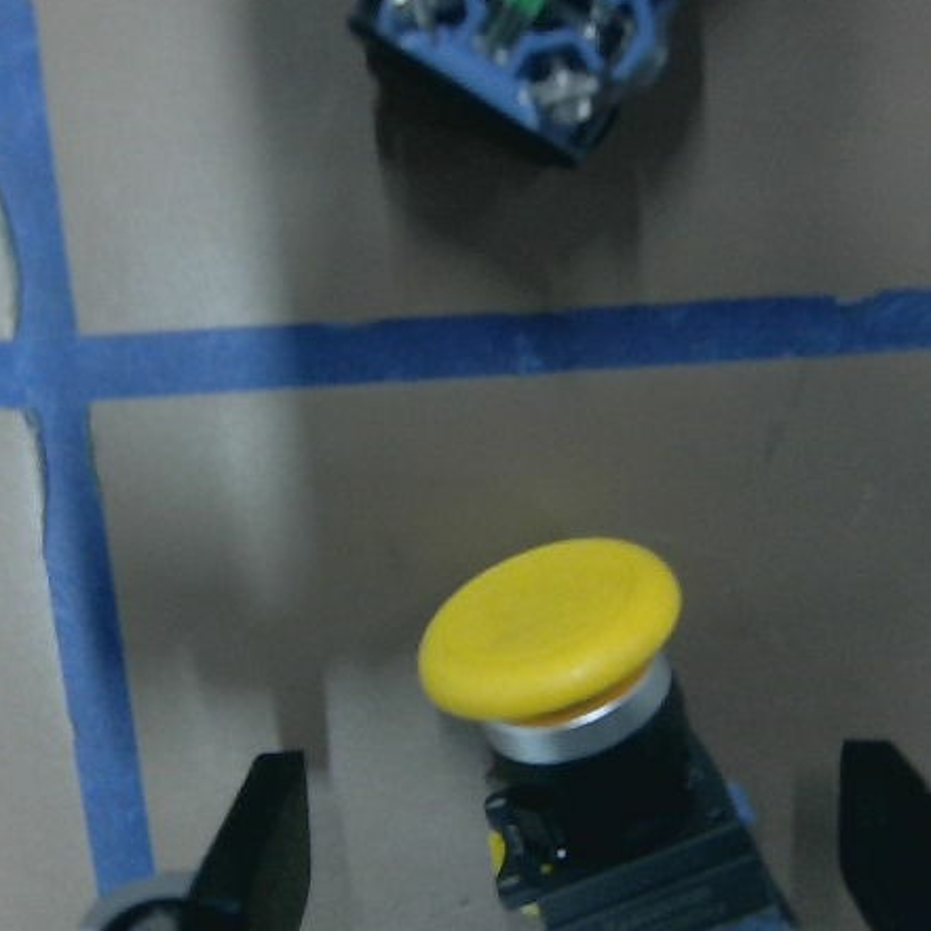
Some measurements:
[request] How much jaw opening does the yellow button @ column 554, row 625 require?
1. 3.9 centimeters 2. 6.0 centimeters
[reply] 1. 3.9 centimeters
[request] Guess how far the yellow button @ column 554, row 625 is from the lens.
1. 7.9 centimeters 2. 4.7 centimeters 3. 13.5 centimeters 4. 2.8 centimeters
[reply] 3. 13.5 centimeters
